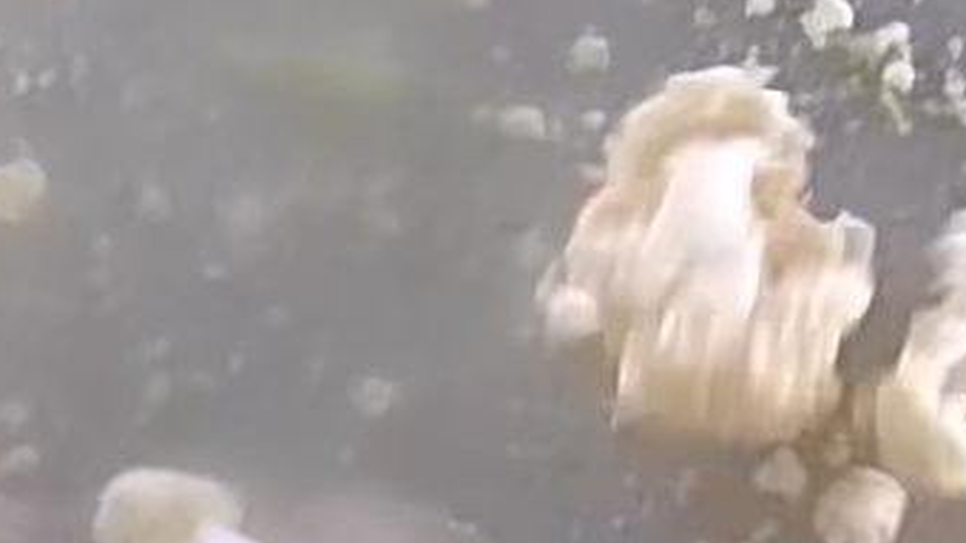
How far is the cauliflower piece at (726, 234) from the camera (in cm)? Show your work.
Edges: (714, 67), (714, 440)
Real size: about 7.1 cm
Apparent size = 440 - 67 = 373 px
Focal length: about 1930 px
Depth = focal length * real size / apparent size = 1930 * 7.1 / 373 = 36.7 cm
